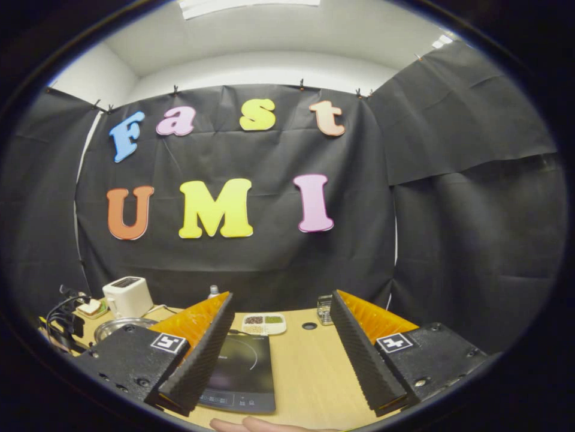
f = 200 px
What's the range from the camera to the spot at (351,101), in cm? No need to be exact.
=> Estimated at 101 centimeters.
Say how far the spot at (342,275) is from the spot at (323,281). Use cm. No need to be exact.
=> I get 10 centimeters.
Between the spot at (233,348) and the spot at (132,308), what's the distance, in cm? No need to be exact.
=> Roughly 45 centimeters in a straight line.
Which is at a greater distance from the camera, the spot at (267,349) or the spot at (289,194)?
=> It's the spot at (289,194).
which of the spot at (132,308) and the spot at (342,275) does the camera see from farther away
=> The spot at (342,275) sits farther back.
